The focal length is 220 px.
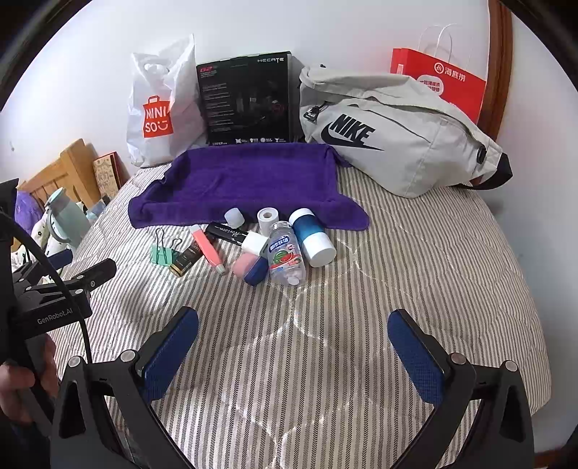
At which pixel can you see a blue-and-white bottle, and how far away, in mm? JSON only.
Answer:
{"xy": [310, 236], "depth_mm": 265}

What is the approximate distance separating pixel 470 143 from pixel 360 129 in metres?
0.198

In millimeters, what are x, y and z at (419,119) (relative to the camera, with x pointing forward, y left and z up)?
(270, -201, 200)

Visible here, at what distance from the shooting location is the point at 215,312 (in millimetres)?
234

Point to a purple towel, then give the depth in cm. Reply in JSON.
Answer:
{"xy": [249, 180], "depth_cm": 39.9}

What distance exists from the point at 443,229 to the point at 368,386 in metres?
0.279

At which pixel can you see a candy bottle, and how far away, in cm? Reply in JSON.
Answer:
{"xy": [285, 253], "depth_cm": 24.3}

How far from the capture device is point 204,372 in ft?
0.615

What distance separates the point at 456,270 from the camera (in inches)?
10.20

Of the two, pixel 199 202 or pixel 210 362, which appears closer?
pixel 210 362

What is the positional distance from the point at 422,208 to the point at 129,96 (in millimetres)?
716

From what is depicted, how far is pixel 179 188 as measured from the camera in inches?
15.66

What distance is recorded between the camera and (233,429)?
149 mm

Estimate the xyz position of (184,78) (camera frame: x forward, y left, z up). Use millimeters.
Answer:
(345, 244, 373)

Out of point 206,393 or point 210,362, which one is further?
point 210,362

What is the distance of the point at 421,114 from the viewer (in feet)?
0.872

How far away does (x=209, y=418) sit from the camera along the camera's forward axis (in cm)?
15.5

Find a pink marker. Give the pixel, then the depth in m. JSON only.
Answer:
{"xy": [207, 247], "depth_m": 0.278}

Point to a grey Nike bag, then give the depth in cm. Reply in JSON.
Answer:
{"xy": [397, 140], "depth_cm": 30.1}

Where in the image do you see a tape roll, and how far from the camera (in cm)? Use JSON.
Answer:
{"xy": [268, 218], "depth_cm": 29.0}

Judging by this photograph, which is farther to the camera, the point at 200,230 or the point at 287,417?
the point at 200,230

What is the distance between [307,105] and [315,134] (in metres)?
0.081

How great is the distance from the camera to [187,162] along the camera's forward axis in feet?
1.426
